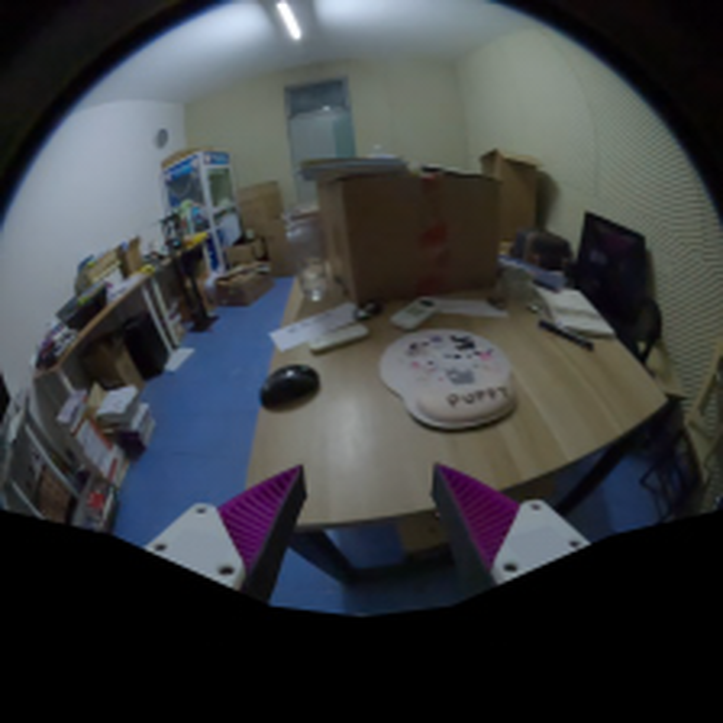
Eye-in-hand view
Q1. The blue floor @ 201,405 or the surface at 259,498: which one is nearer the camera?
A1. The surface at 259,498.

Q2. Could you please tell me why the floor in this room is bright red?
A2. The floor is actually blue, not red.

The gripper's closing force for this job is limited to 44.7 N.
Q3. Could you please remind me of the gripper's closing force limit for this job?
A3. 44.7 N

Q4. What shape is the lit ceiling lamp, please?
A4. A long, thin strip

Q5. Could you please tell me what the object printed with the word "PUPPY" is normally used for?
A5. It is a mouse pad, normally used as a surface for moving a computer mouse while resting the wrist.

